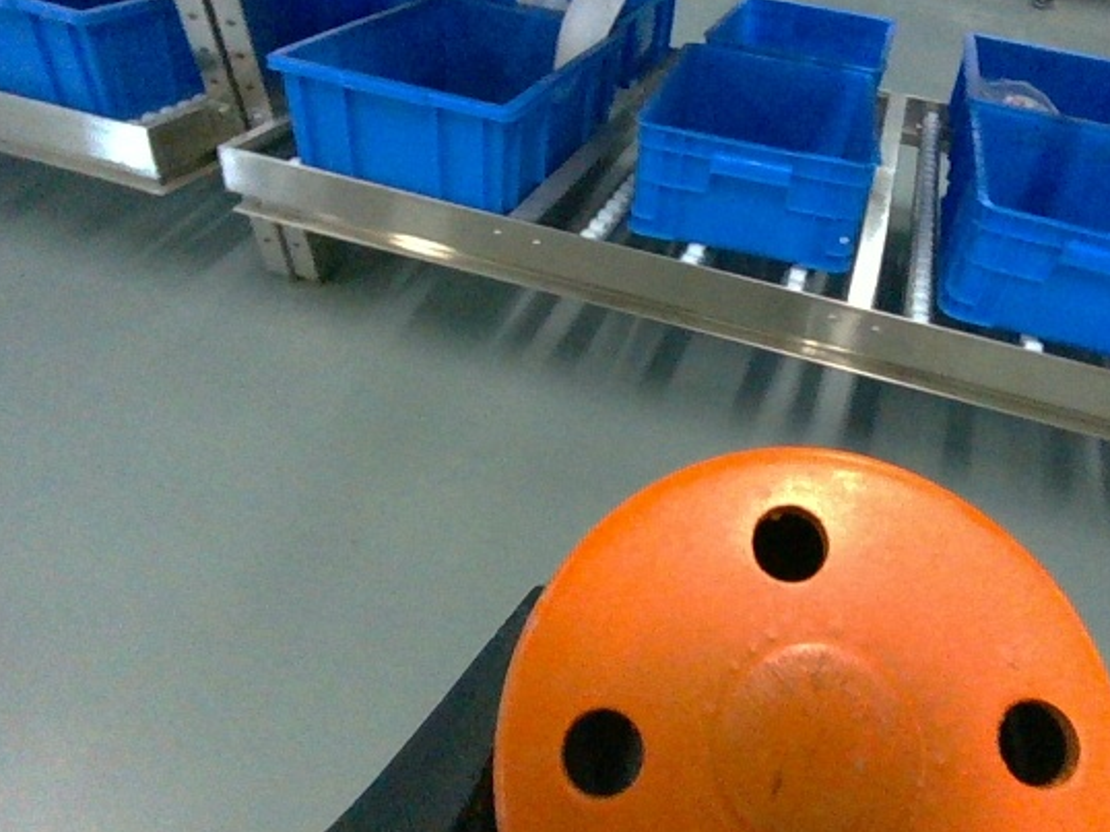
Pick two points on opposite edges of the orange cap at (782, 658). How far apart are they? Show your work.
Actual size ~ 5.1 cm
Edge pixels: (512, 658), (1100, 658)
Apparent size = 1100 - 512 = 588 px
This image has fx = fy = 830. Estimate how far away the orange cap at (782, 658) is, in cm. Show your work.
Depth = focal length * actual size / apparent size = 830 * 5.1 / 588 = 7.2 cm
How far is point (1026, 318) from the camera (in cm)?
107.0
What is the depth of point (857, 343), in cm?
108.4
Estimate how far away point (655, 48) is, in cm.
176.5
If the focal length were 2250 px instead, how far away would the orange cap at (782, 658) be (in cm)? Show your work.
Depth = focal length * actual size / apparent size = 2250 * 5.1 / 588 = 19.5 cm
